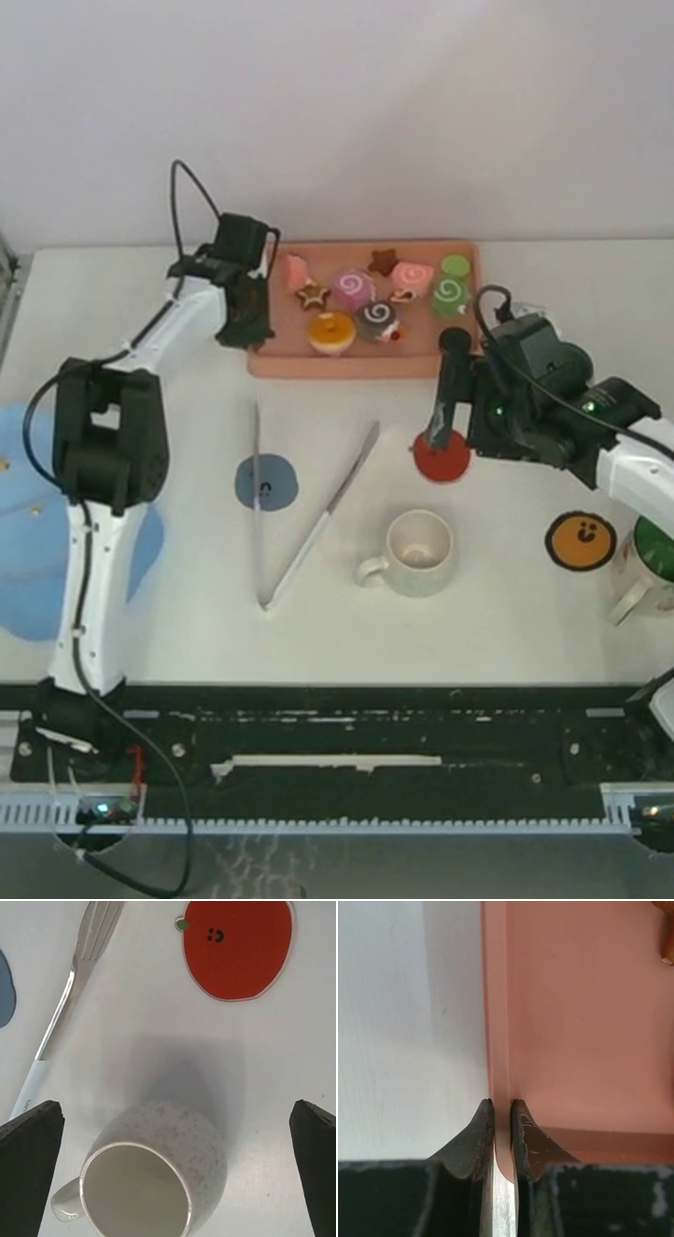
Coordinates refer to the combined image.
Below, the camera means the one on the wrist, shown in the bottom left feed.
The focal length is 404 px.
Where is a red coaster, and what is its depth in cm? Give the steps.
Location: (237, 934)
Endpoints: (183, 950), (293, 921)
Span in the image = sqrt((293 - 183)^2 + (950 - 921)^2) = 114 px
Actual span: about 7.9 cm
Distance = focal length * actual span / span in the image = 404 * 7.9 / 114 = 28.0 cm
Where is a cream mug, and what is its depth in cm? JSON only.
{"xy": [142, 1184], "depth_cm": 31.3}
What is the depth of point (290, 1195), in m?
0.309
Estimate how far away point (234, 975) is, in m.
0.288
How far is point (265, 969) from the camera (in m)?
0.281
